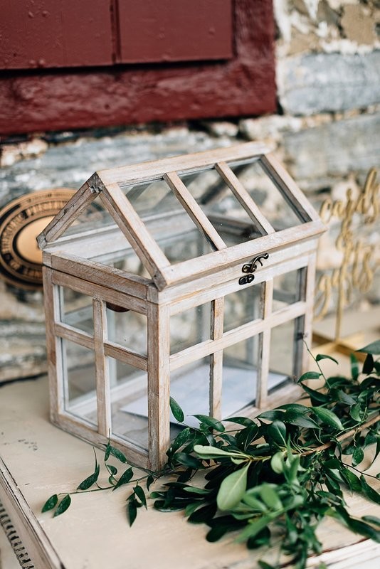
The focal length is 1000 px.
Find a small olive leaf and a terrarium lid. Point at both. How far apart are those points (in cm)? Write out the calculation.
Small olive leaf: pixel (217, 452), depth ~ 95.8 cm
Terrarium lid: pixel (193, 211), depth ~ 100.7 cm
Offset across the image ~ 23.6 cm
Depth offset = 100.7 - 95.8 = 4.9 cm
Straight-line distance = sqrt(offset across the image**2 + depth offset**2) = sqrt(23.6**2 + 4.9**2) = 24.1 cm
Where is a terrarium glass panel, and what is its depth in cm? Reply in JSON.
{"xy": [129, 402], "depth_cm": 113.8}
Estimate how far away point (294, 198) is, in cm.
111.0
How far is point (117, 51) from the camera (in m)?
1.185
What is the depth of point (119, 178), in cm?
98.9
